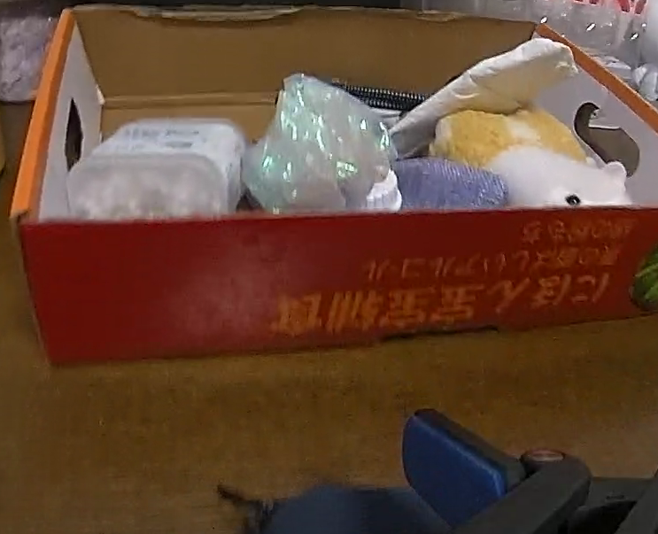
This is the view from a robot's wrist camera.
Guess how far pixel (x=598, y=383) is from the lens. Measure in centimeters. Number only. 26.3
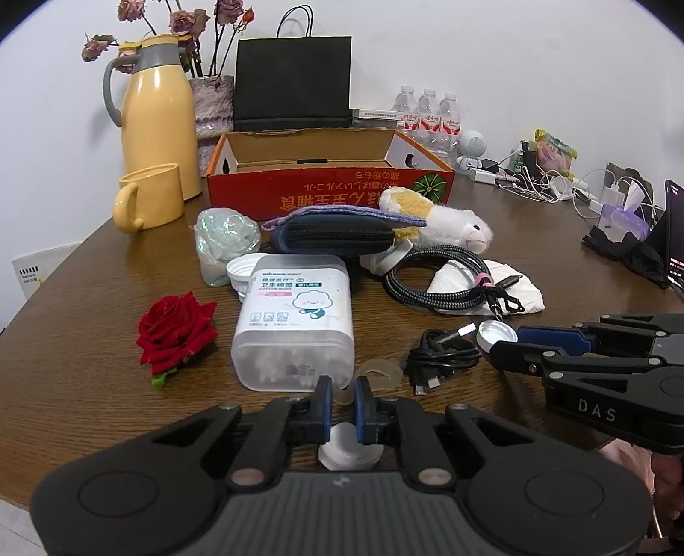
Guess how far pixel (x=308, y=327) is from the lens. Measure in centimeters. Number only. 15.6
